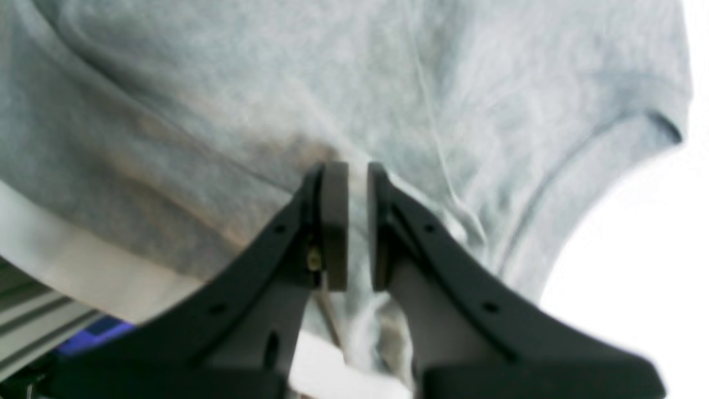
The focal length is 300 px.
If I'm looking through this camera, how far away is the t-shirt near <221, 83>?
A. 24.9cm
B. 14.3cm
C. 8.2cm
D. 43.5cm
B

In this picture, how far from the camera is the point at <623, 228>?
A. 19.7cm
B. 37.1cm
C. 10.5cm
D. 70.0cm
A

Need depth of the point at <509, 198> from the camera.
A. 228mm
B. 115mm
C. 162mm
C

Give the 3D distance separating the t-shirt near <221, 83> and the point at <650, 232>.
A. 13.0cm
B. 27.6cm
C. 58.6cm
B

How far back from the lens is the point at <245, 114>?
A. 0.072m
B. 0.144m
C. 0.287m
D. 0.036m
B

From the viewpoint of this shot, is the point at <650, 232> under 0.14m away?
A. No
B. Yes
A

